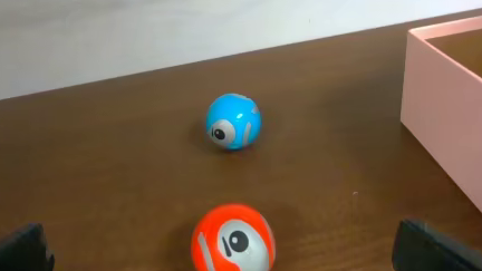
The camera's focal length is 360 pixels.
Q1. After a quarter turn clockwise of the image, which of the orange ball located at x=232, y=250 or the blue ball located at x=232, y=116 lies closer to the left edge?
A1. the orange ball

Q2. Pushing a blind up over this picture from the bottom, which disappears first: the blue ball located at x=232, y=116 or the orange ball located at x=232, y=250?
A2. the orange ball

